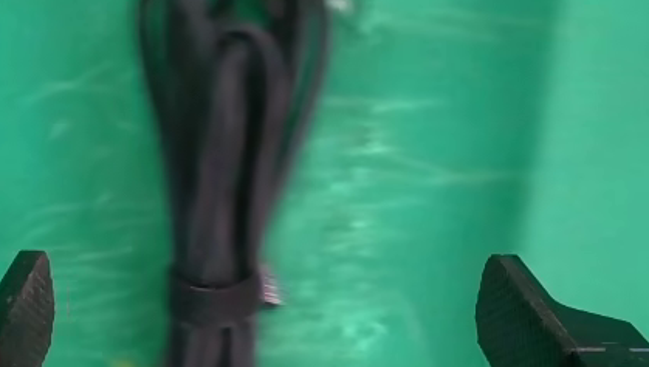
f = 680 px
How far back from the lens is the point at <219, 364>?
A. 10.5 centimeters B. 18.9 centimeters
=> B
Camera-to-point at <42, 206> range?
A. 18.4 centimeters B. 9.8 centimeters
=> A
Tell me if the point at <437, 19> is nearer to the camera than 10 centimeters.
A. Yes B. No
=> B
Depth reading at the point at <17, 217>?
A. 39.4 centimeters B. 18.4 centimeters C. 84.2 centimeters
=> B
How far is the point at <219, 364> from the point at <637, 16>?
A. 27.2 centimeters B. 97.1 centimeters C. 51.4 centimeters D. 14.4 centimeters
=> D
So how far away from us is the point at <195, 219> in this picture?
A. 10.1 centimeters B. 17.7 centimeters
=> B
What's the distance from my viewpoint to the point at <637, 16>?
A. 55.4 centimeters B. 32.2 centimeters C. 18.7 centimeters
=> C
